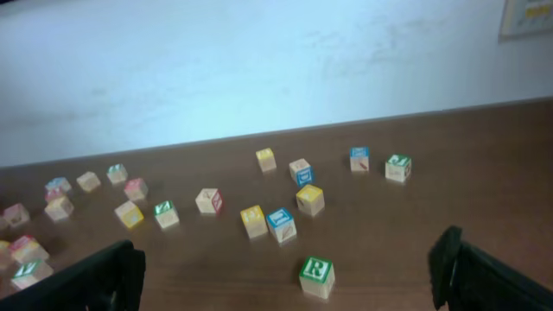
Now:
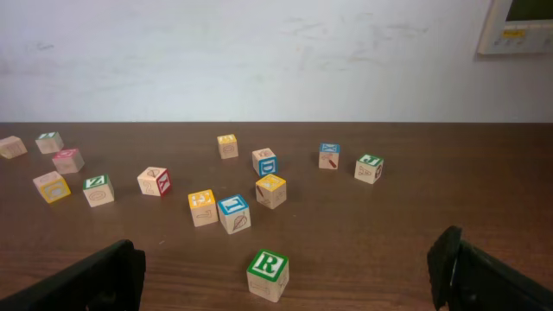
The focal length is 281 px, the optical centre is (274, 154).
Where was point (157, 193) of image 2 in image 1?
[213, 211]
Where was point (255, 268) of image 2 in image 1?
[305, 272]
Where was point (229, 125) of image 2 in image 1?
[262, 136]
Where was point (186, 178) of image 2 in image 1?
[235, 195]
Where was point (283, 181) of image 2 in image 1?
[320, 191]
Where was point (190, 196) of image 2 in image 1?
[242, 213]
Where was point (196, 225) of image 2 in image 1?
[250, 236]
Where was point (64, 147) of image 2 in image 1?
[129, 176]
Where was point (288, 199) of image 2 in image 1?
[326, 206]
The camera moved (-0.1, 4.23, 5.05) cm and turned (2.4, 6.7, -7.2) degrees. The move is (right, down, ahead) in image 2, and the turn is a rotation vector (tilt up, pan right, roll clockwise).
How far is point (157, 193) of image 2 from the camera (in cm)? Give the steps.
In image 1: (213, 211)
Lens distortion: small
Corrected for the turn = (213, 211) rotated by (-2.4, -6.7, 7.2) degrees = (169, 215)
Parallax in y = 215 - 193 = 22 px
Pixels from centre = 215 - 154 = 61 px
Depth = (focal length * move down - pixels from centre * move ahead) / parallax = (281 * 4.23 - 61 * 5.05) / 22 = (1188.63 - 308.05) / 22 = 880.58 / 22 = 40.0 cm
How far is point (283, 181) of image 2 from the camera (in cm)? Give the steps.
In image 1: (320, 191)
Lens distortion: small
Corrected for the turn = (320, 191) rotated by (-2.4, -6.7, 7.2) degrees = (281, 206)
Parallax in y = 206 - 181 = 25 px
Pixels from centre = 206 - 154 = 52 px
Depth = (focal length * move down - pixels from centre * move ahead) / parallax = (281 * 4.23 - 52 * 5.05) / 25 = (1188.63 - 262.6) / 25 = 926.03 / 25 = 37.0 cm
